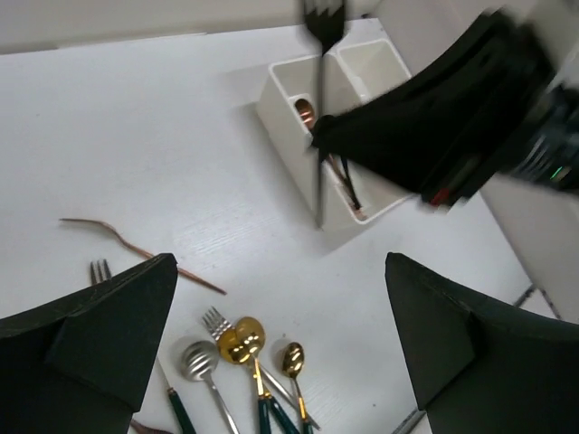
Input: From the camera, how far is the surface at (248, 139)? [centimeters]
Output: 56.3 centimeters from the camera.
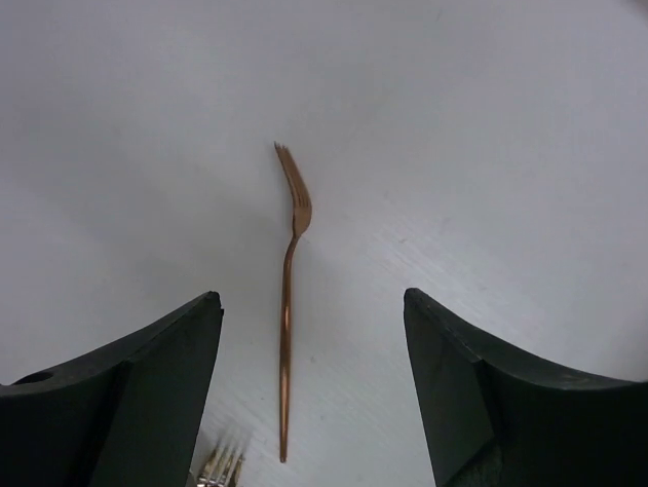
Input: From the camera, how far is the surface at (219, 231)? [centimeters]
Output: 27.1 centimeters from the camera.
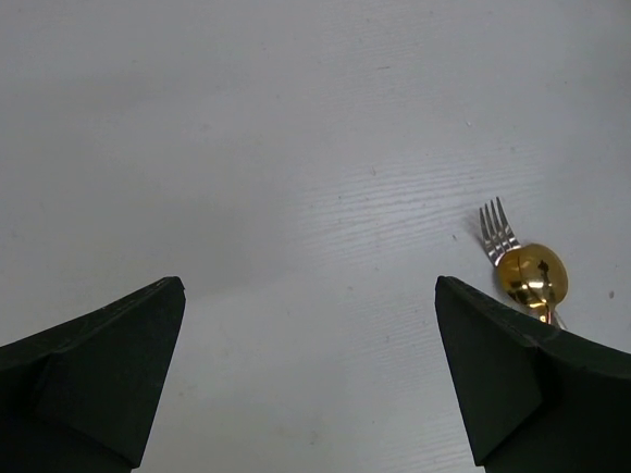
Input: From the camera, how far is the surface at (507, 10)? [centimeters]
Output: 35.8 centimeters from the camera.
